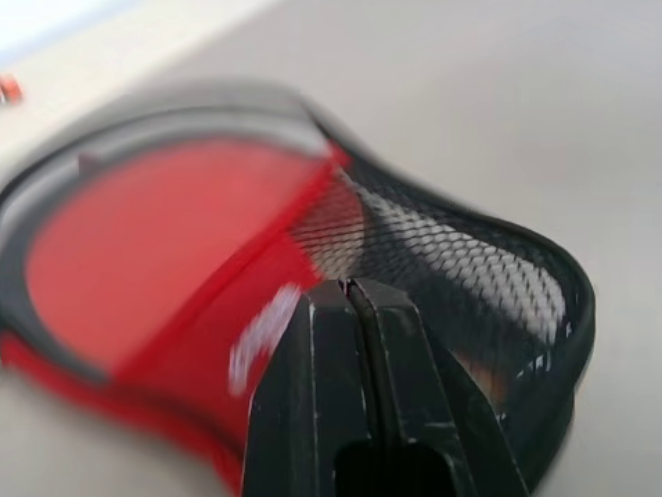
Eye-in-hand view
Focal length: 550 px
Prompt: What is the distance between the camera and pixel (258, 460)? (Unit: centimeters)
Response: 6.0 cm

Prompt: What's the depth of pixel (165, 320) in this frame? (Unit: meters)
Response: 0.215 m

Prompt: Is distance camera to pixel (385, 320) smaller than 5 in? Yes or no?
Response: Yes

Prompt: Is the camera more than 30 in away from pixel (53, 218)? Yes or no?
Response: No

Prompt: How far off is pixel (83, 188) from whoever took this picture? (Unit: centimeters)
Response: 29.2 cm

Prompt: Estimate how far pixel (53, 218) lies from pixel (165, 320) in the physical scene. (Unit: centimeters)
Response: 10.9 cm

